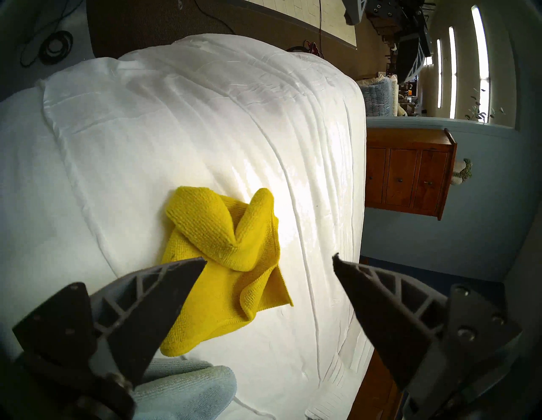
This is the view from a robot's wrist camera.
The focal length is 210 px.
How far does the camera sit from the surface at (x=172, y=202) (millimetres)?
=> 153
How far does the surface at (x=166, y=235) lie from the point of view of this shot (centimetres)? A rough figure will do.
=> 16
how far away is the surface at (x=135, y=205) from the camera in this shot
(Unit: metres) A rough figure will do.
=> 0.14
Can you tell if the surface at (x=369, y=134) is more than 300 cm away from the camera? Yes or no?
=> No.
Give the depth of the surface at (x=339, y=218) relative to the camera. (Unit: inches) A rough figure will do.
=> 21
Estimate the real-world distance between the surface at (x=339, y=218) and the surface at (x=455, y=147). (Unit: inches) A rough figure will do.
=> 53
